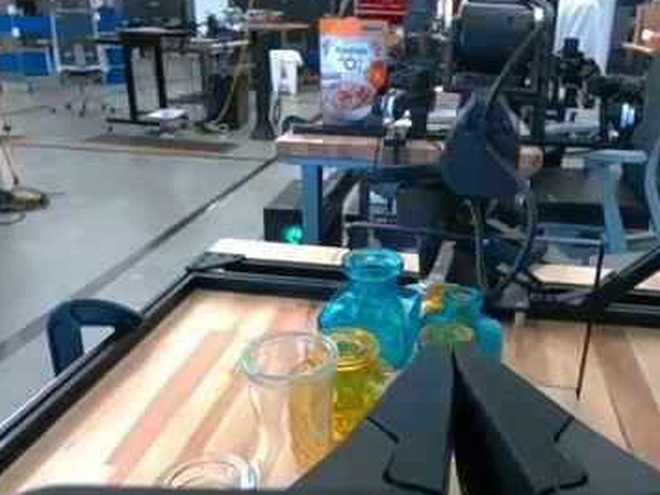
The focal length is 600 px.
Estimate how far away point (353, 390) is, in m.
0.370
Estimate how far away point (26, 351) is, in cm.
225.6
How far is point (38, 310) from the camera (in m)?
2.556
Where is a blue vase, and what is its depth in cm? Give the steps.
Pixel: (373, 306)
Edge pixels: (343, 288), (418, 320)
Size in the image = sqrt((418 - 343)^2 + (320 - 288)^2) = 82 px
Physical size ≈ 6.0 cm
Depth = focal length * physical size / size in the image = 600 * 6.0 / 82 = 43.9 cm
